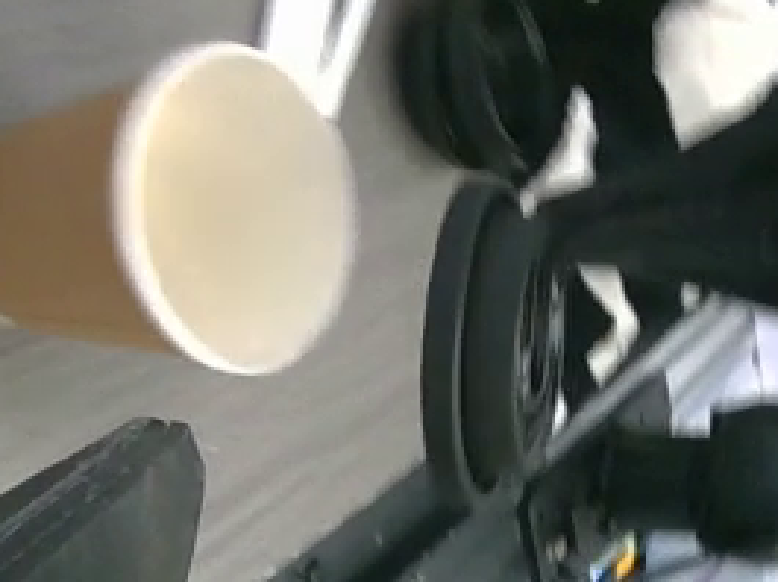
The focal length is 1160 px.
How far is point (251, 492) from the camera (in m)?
0.44
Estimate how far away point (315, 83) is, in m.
0.47
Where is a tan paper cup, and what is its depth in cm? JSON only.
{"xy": [171, 216], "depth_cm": 28.9}
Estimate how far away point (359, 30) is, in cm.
50.0
